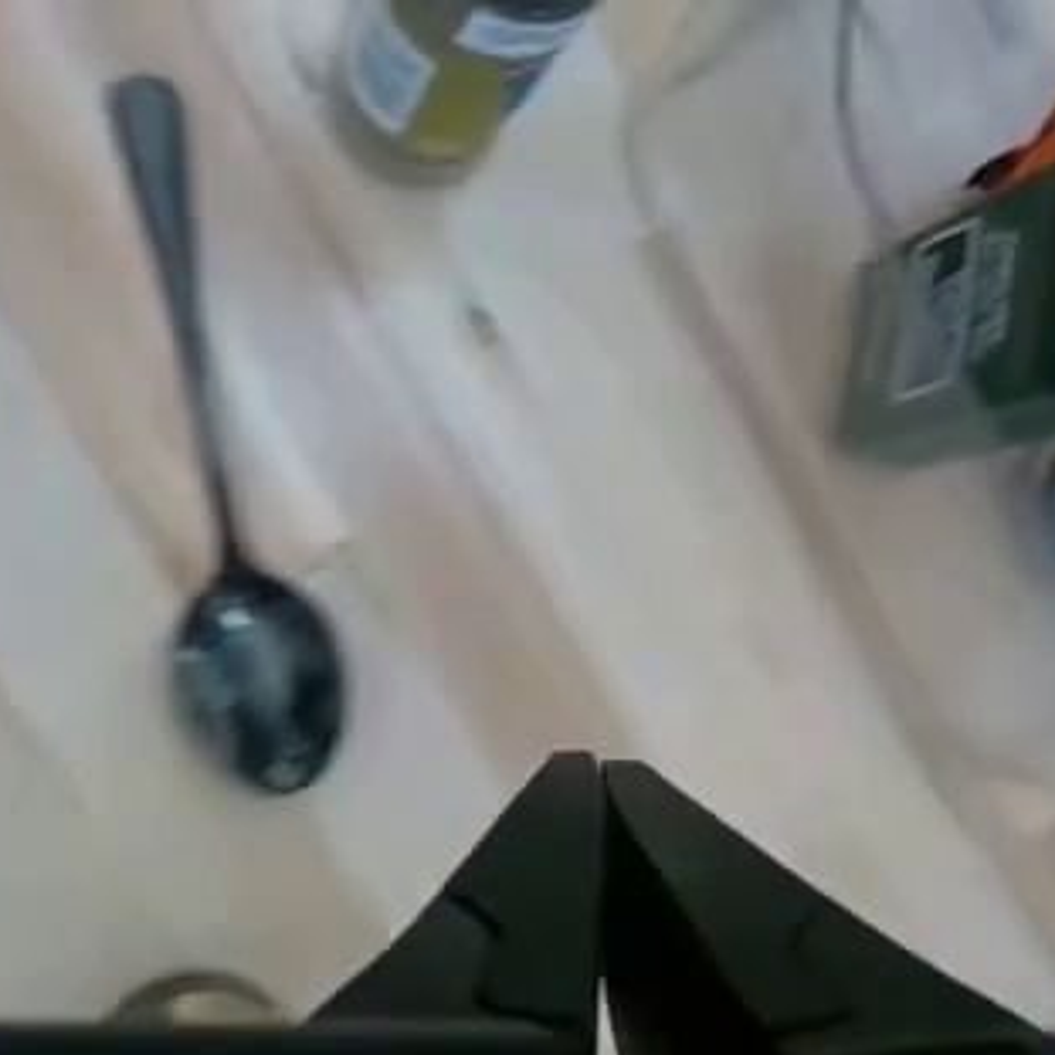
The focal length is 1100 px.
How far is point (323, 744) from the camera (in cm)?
25.0
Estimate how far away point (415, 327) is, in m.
0.281
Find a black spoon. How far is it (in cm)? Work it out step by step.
Position in the image: (218, 510)
Endpoints: (108, 86), (286, 796)
Span in pixels = sqrt((286 - 108)^2 + (796 - 86)^2) = 732 px
Real span: about 17.2 cm
Distance from the camera = focal length * real span / span in pixels = 1100 * 17.2 / 732 = 25.8 cm
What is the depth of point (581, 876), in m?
0.077
